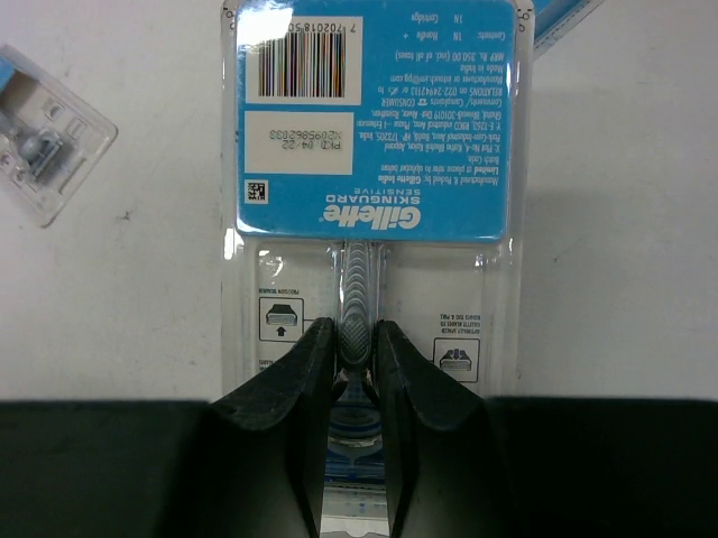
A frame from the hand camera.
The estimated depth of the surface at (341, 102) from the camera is 12.6 centimetres.
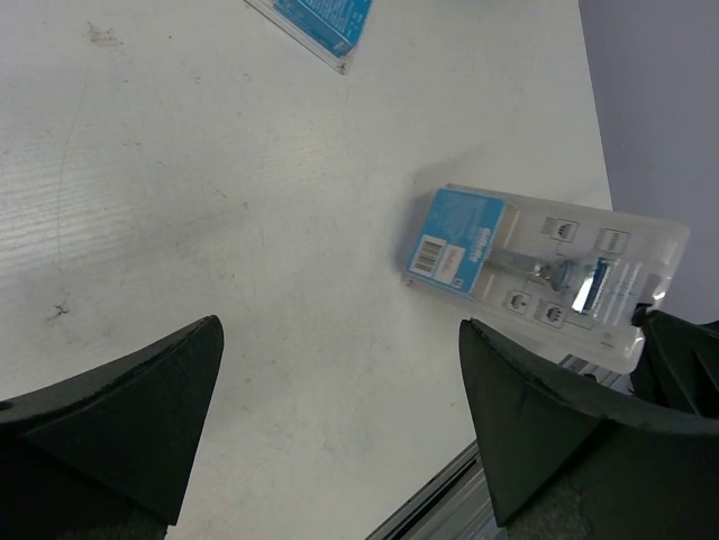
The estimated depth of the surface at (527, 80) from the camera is 53.8 centimetres.
